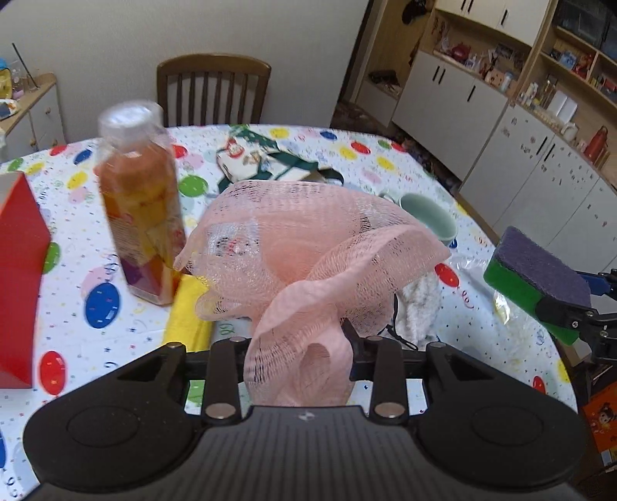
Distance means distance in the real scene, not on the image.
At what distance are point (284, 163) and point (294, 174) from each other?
25 millimetres

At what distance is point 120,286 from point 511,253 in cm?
37.2

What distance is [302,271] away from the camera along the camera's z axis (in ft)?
0.38

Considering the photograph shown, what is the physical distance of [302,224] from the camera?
0.12 m

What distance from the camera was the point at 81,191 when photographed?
33.2cm

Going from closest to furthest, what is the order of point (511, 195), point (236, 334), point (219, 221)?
point (219, 221)
point (236, 334)
point (511, 195)

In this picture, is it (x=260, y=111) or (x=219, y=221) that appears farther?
(x=260, y=111)

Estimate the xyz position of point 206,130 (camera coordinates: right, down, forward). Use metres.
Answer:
(-0.191, -0.243, 0.500)

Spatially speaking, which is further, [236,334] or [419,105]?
[419,105]

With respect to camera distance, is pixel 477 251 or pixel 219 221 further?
pixel 477 251

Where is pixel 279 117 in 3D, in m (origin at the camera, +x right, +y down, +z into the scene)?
(-0.121, -0.654, 1.247)

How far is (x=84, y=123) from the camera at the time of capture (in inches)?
32.60

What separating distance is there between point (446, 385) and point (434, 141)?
251.3 centimetres

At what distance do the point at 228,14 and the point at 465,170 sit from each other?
6.303 feet

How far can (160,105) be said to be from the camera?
92.7 centimetres

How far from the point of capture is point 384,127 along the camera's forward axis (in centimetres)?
259.7

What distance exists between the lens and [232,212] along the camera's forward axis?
11.9 centimetres

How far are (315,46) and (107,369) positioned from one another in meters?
1.32

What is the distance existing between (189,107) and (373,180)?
3.022 ft

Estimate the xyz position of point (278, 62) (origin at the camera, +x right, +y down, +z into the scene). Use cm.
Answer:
(-11.4, -82.4, 102.6)

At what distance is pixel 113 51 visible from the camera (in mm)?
679

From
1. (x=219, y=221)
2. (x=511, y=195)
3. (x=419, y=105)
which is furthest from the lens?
(x=419, y=105)

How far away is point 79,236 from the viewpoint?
11.21 inches
